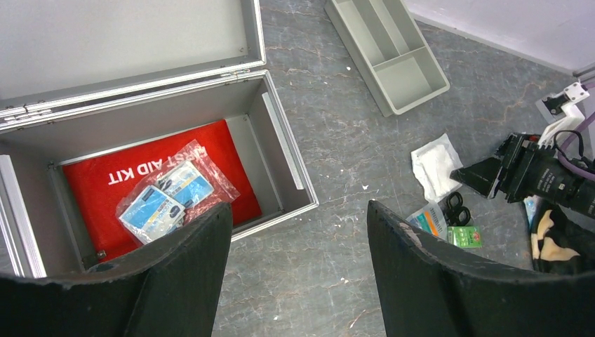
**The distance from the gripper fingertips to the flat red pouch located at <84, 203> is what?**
30.0 cm

